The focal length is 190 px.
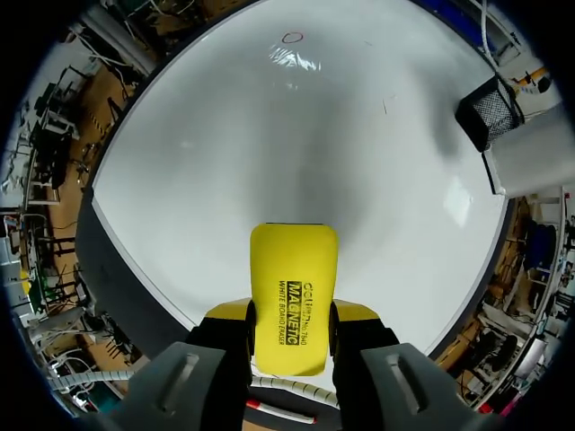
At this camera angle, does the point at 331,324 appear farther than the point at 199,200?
No

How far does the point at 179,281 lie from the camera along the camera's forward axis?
17.9 cm

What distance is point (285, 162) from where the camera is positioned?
0.568 feet

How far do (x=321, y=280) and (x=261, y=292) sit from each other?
1.24 inches

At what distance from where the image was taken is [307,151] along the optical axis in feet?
0.565

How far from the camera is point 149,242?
180 millimetres

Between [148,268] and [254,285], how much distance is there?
0.599ft

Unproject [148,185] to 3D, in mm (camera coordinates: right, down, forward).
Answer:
(-174, -42, 179)

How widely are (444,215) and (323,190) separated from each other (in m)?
0.148

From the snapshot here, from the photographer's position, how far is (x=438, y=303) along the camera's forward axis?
0.169 metres

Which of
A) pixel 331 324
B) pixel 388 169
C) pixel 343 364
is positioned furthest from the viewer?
pixel 388 169

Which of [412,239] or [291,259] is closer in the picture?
[291,259]

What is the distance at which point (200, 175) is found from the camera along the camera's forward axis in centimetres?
17.6

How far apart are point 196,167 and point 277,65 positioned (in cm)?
15.4

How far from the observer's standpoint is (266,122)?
173 millimetres

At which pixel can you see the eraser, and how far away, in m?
(293,291), 0.093 m

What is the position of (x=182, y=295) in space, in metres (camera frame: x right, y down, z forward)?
(-0.126, 0.088, 0.180)

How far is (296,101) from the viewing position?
172 mm

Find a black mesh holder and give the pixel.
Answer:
[489, 109]
